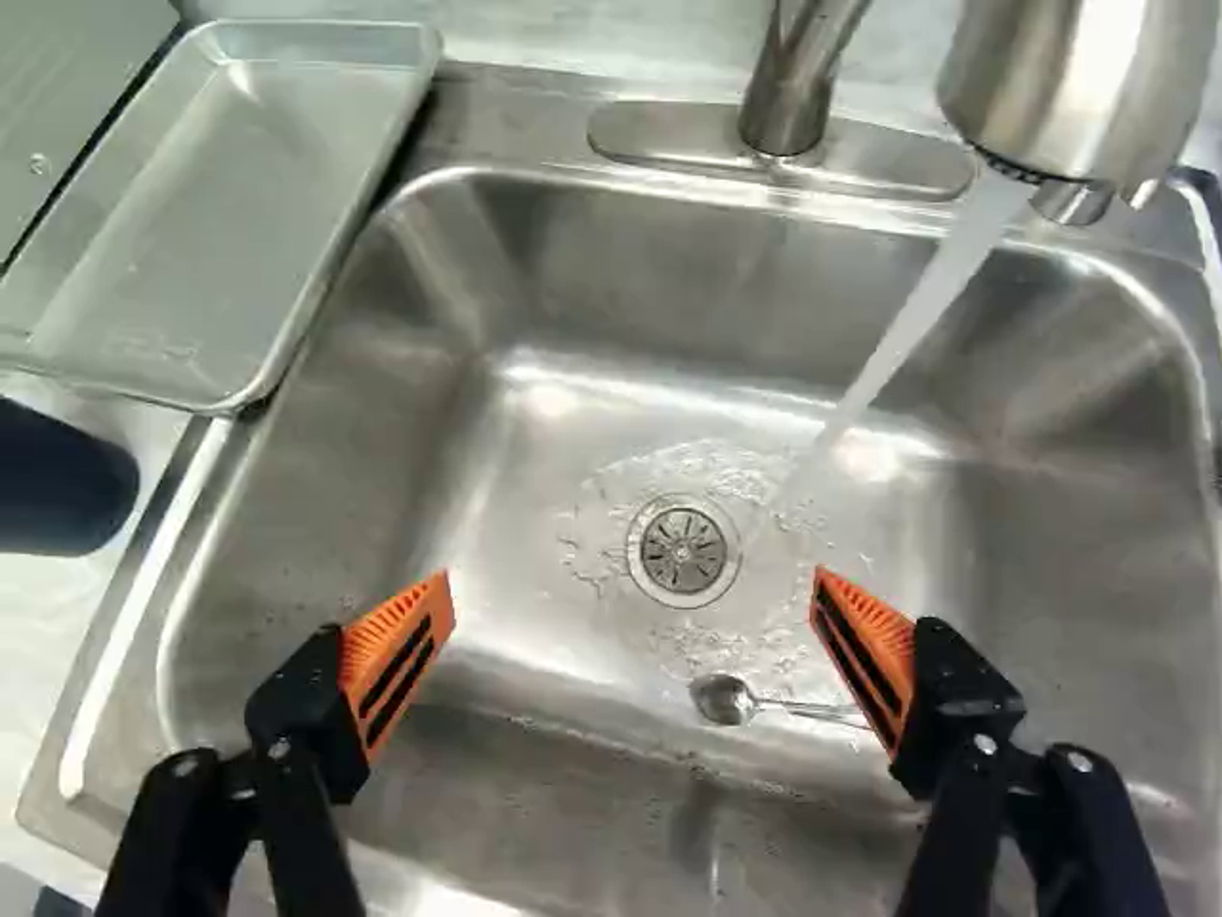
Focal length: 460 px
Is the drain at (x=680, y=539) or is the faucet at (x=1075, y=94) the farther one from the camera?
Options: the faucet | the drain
the drain
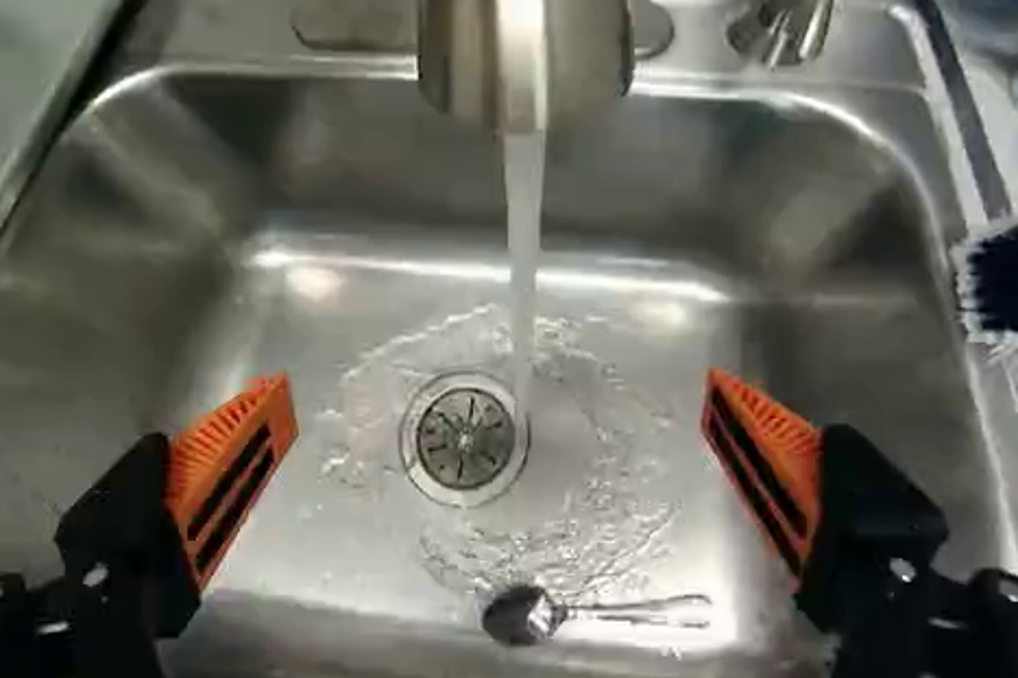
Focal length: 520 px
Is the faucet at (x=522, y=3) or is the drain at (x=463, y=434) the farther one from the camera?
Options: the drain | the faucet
the drain
